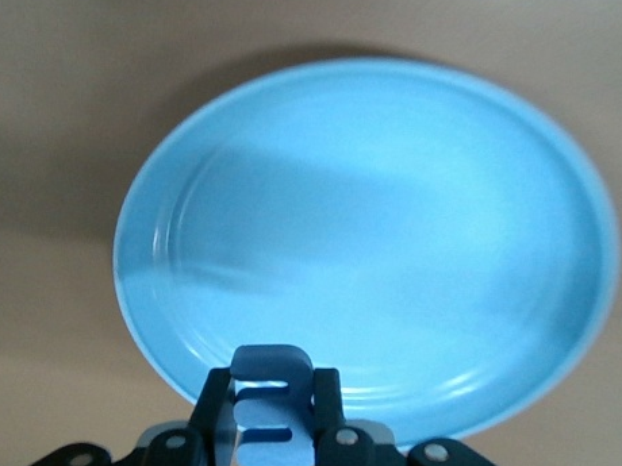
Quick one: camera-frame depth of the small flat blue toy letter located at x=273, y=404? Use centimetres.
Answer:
15.0 centimetres
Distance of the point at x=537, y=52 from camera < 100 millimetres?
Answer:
no
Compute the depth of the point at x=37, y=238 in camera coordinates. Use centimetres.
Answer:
22.8 centimetres
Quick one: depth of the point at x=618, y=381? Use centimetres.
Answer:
26.4 centimetres
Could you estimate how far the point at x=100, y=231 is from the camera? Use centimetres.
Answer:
22.5 centimetres
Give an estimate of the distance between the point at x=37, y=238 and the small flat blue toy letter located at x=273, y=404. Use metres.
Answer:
0.142 metres
